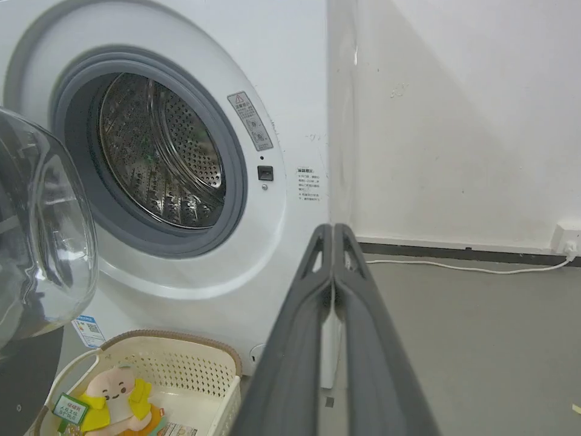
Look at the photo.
Query: Find the distance between the spot at (534, 165) and the camera. Answer in a sentence.
Result: The spot at (534, 165) appears at a camera distance of 75.8 cm.
Query: Find the distance between the plush toy at (114, 394) and the camera. Answer in a sentence.
Result: The plush toy at (114, 394) appears at a camera distance of 52.5 cm.
Query: Find the distance between the spot at (434, 387) and the camera. Answer in a sentence.
Result: The spot at (434, 387) appears at a camera distance of 59.4 cm.
Query: Find the distance between the spot at (273, 25) and the camera. Answer in a sentence.
Result: The spot at (273, 25) appears at a camera distance of 32.7 cm.
Query: Find the distance between the spot at (561, 392) and the camera. Answer in a sentence.
Result: The spot at (561, 392) appears at a camera distance of 53.7 cm.
